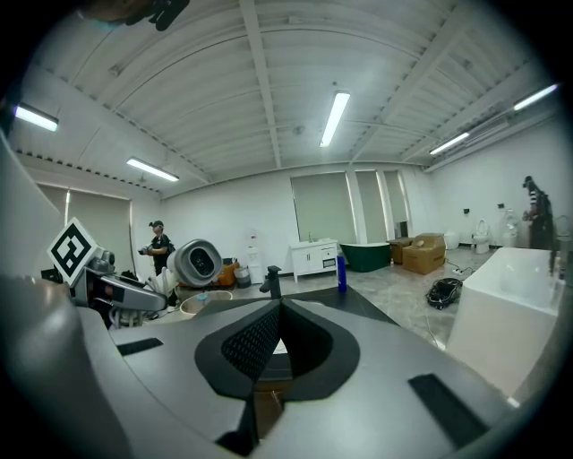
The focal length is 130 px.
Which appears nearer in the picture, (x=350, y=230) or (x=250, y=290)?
(x=250, y=290)

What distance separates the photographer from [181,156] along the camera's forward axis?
1991 mm

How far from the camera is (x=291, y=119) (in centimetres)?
175.0

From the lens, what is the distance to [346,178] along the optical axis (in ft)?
10.31

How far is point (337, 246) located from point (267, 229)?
170.1cm

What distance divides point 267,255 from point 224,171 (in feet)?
7.40

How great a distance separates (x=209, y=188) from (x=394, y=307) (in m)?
4.27

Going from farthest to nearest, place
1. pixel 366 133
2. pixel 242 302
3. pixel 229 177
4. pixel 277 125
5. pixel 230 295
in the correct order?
pixel 229 177
pixel 366 133
pixel 277 125
pixel 230 295
pixel 242 302

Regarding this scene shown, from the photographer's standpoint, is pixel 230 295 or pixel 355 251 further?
pixel 355 251

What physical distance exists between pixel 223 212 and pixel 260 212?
0.93 metres

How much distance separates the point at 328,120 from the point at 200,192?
3.28m

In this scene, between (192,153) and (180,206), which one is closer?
(192,153)

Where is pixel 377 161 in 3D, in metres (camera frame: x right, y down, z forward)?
(2.371, -1.837, 2.832)

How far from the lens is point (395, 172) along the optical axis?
3.08 metres

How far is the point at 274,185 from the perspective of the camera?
10.331 feet

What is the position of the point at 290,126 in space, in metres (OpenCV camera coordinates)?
(0.103, -1.777, 1.916)

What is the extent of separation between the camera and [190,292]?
2574 mm

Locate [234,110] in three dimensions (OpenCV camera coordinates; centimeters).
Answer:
(-67.9, -166.5, 140.3)

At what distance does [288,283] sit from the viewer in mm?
2671

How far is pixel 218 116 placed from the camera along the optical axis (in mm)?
1442

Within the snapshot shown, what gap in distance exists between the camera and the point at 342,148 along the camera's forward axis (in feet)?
8.71

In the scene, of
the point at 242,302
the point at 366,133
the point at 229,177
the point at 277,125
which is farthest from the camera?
the point at 229,177

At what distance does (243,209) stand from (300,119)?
2221mm
